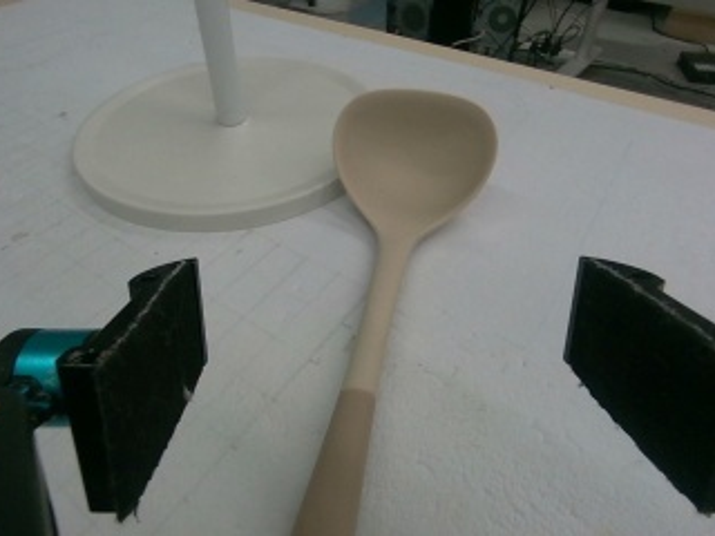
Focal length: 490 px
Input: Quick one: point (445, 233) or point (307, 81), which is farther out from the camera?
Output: Point (307, 81) is further away.
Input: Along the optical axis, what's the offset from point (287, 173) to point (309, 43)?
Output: The gap is 6.6 inches.
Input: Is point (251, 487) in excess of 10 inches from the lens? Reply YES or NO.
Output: NO
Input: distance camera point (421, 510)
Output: Around 6.6 inches.
